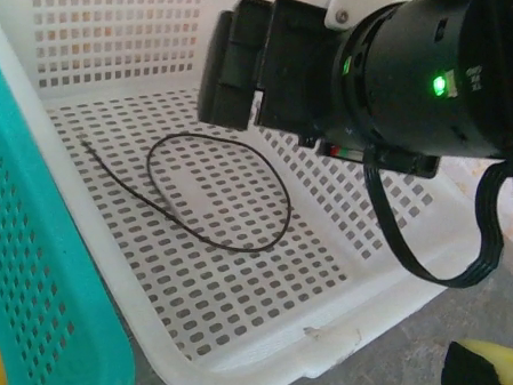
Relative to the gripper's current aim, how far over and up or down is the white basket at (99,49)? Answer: 11.2 centimetres left, 1.6 centimetres up.
